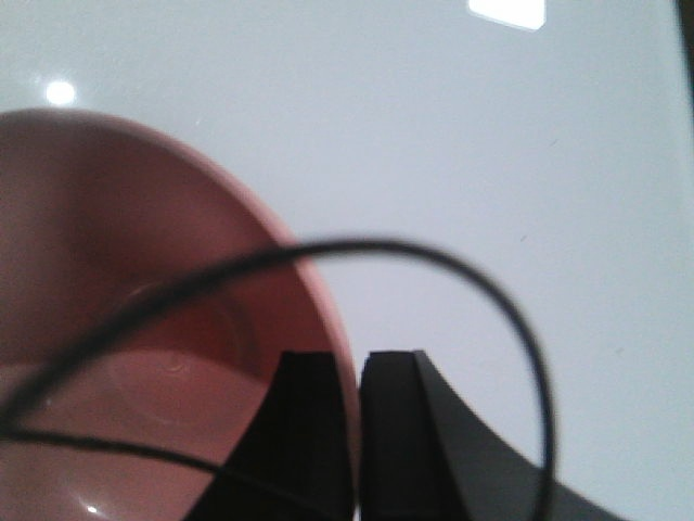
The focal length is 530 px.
(1) Order the spot at pixel (573, 190) and the spot at pixel (168, 491) by distance to the camera: which is closest?
Solution: the spot at pixel (168, 491)
(2) Work out how far the spot at pixel (475, 338) is from the camera's viewpoint. Spell it out.
Solution: thirty-five centimetres
(3) The spot at pixel (352, 162) and the spot at pixel (502, 65): which is further from the camera?
Solution: the spot at pixel (502, 65)
(4) depth from camera for the spot at pixel (323, 454)
Spell it out.
Solution: eight centimetres
(5) From the camera, how far is the spot at pixel (119, 198)? Spell it out.
Solution: fifteen centimetres
